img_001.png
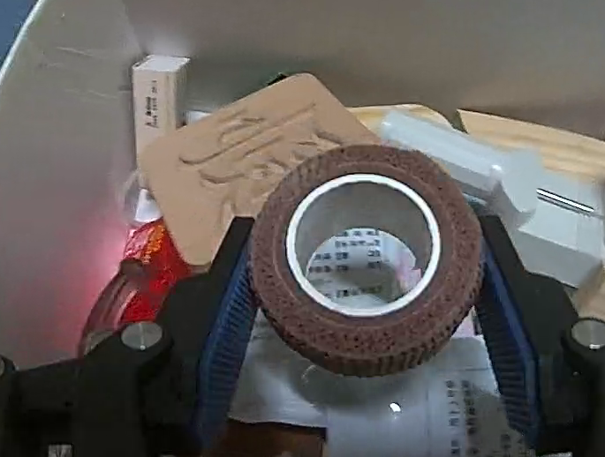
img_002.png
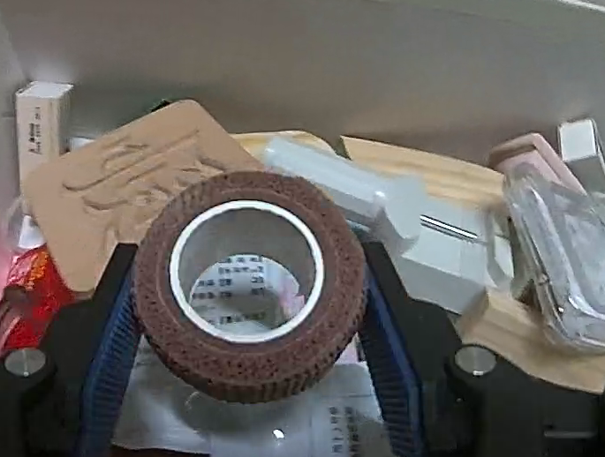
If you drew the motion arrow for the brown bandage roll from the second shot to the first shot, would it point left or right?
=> right
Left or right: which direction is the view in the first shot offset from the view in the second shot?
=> left
